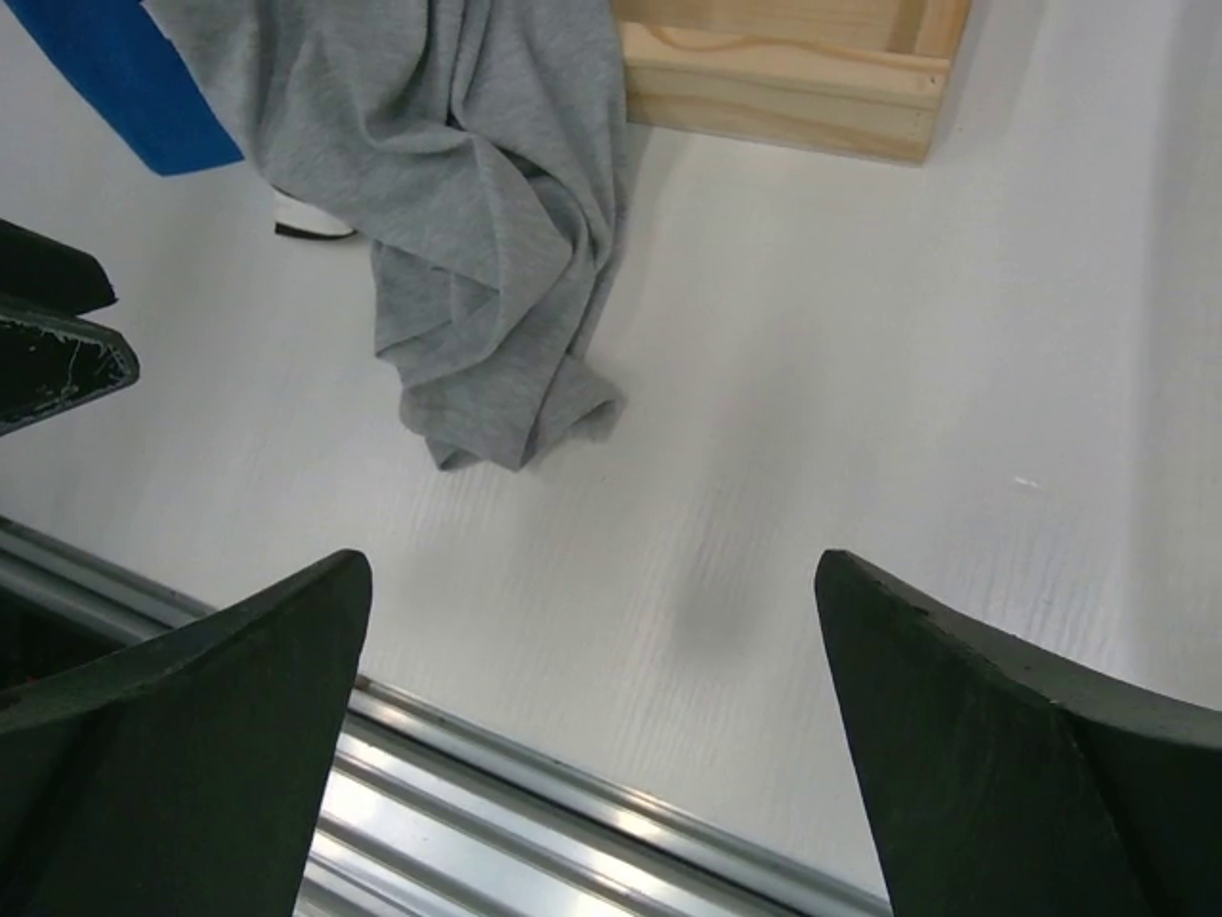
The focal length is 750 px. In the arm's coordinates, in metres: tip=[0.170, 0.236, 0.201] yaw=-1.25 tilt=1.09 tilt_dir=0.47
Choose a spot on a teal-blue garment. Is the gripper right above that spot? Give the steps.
Teal-blue garment: at (104, 42)
Spot straight below the gripper: (713, 594)
Offset right in the picture ≈ -0.311 m
Offset up in the picture ≈ 0.288 m
Picture right, in the arm's axes = (cos(yaw), sin(yaw)) = (cos(-1.25), sin(-1.25)) = (0.315, -0.949)
Picture up, in the arm's axes = (-sin(yaw), cos(yaw)) = (0.949, 0.315)
Move = offset right · picture right + offset up · picture up = -0.311 · (0.315, -0.949) + 0.288 · (0.949, 0.315) = (0.175, 0.386) m
Goal = tip + move = (0.170, 0.236) + (0.175, 0.386) = (0.345, 0.622) m
Distance to move = √(0.175² + 0.386²) = 0.424 m
Lined up (within 0.02 m)? 0.424 ≥ 0.02, so no
